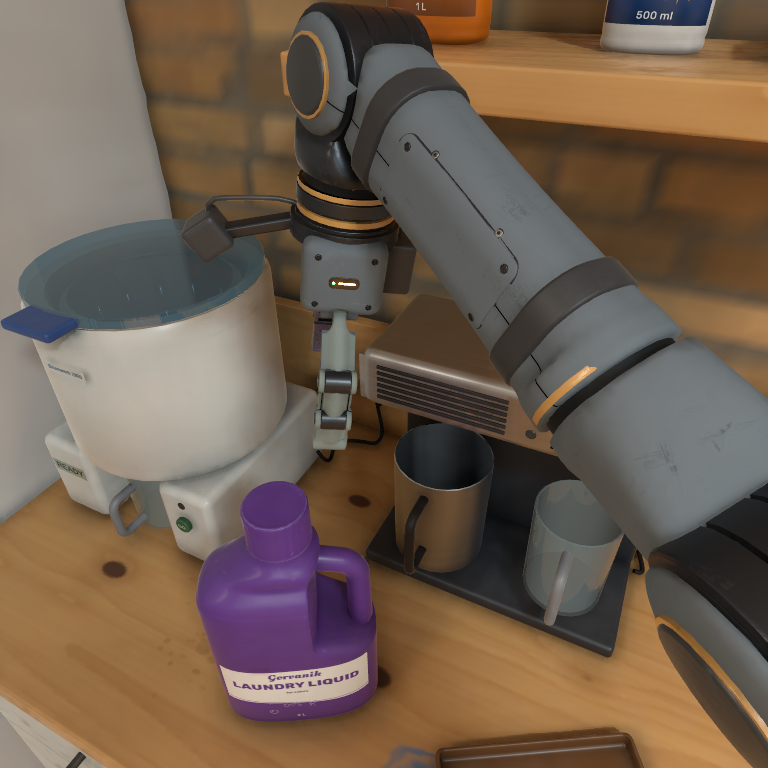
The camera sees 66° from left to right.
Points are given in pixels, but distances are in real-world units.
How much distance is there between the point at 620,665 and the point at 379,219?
594mm

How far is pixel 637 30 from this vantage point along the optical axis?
0.472m

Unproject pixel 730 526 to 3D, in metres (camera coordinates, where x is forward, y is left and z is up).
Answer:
(0.183, -0.107, -0.044)

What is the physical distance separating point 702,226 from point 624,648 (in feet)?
1.606

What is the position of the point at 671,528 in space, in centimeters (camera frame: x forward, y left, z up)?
(19.7, -9.5, -4.8)

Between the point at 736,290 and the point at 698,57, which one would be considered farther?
the point at 736,290

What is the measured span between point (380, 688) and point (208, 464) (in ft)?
1.079

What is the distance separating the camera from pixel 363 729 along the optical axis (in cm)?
62.4

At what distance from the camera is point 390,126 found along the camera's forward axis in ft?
0.924

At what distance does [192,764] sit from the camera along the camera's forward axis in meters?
0.599

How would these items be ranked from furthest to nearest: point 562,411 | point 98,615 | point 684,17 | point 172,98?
point 172,98
point 98,615
point 684,17
point 562,411

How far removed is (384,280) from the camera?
37.2cm

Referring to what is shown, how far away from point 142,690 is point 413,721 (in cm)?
30.1

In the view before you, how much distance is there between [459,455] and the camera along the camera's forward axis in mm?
784

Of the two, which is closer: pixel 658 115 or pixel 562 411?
pixel 562 411

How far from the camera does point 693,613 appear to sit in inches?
6.83

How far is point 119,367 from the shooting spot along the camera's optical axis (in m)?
0.632

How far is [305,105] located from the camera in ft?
1.029

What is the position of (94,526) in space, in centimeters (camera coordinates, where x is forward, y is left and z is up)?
(84.8, 41.3, -20.3)

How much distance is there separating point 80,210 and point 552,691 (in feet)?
2.877

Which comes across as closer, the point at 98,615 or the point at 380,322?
the point at 98,615

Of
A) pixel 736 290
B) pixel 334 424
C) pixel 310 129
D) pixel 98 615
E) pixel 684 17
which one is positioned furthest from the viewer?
pixel 98 615

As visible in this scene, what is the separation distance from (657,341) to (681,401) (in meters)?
0.034
